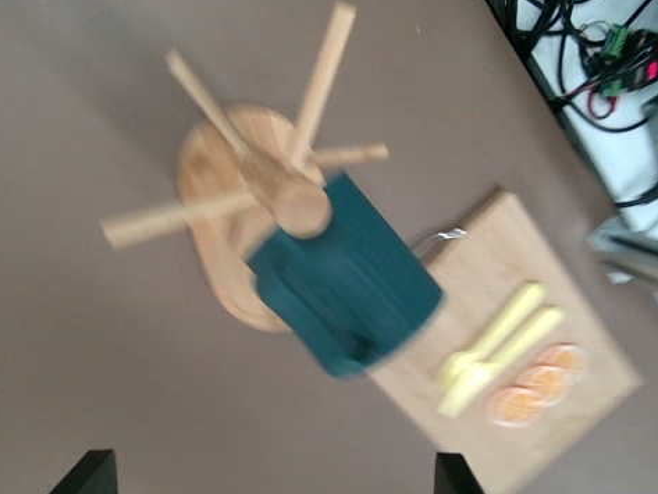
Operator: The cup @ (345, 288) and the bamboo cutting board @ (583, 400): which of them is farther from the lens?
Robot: bamboo cutting board
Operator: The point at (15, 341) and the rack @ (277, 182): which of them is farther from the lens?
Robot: point at (15, 341)
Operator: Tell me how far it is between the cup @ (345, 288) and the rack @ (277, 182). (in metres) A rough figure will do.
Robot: 0.06
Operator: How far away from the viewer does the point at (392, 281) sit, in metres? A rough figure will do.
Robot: 0.28
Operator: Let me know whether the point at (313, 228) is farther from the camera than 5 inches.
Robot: yes
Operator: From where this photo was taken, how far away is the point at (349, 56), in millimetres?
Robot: 507
